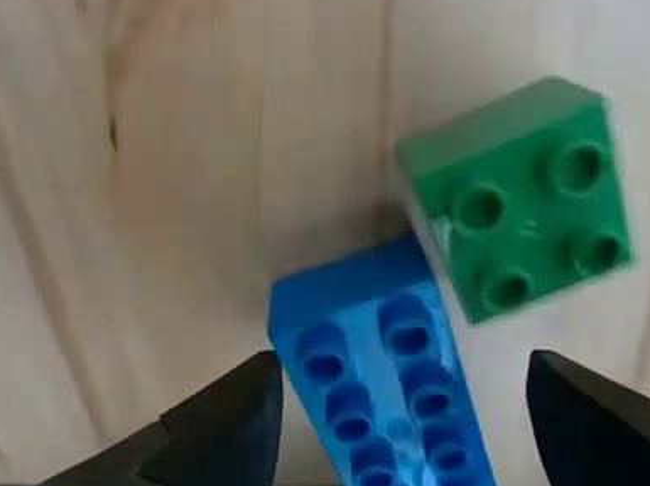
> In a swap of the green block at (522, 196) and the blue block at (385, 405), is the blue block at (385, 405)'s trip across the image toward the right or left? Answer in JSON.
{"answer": "right"}
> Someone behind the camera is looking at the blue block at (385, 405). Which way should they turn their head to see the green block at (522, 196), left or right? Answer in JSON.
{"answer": "right"}
